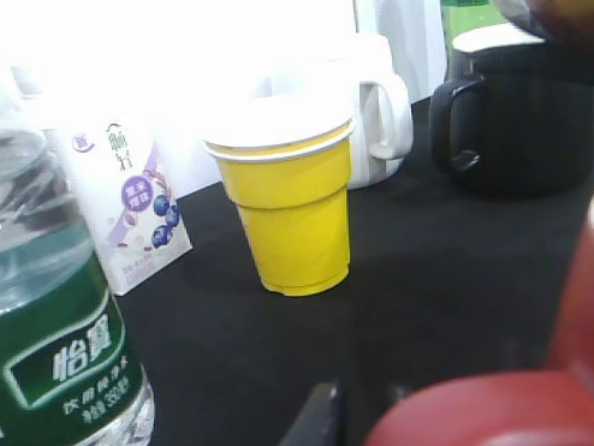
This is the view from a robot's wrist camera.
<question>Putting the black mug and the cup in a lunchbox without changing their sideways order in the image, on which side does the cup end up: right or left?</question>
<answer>Left</answer>
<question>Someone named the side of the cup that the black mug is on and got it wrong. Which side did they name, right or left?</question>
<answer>Left</answer>
